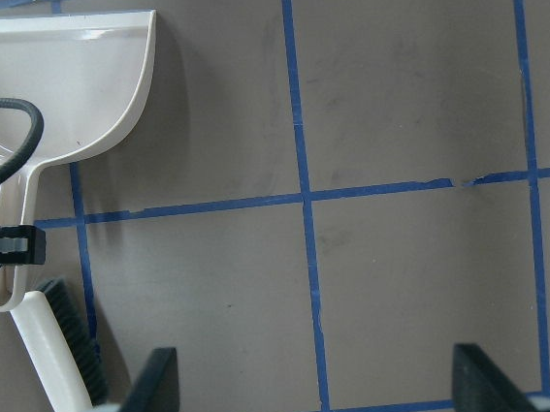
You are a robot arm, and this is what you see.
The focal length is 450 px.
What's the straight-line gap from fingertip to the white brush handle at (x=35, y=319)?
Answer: 37.4 cm
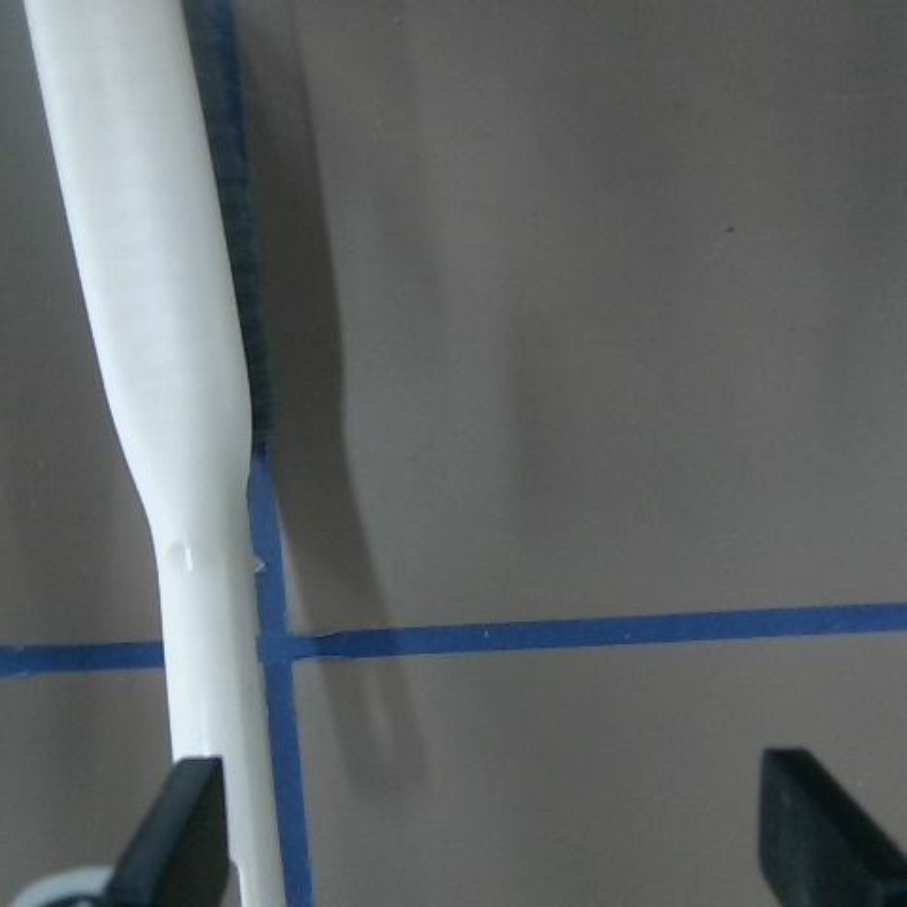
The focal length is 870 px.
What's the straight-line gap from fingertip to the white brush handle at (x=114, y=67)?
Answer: 18.4 cm
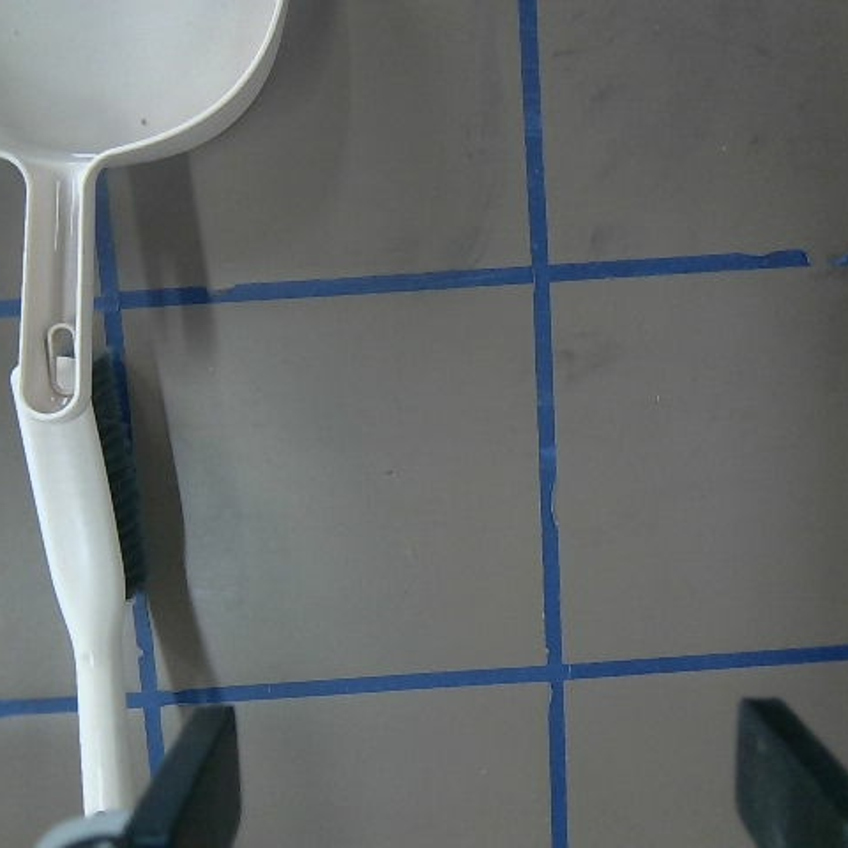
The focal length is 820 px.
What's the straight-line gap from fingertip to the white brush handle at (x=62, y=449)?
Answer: 32.9 cm
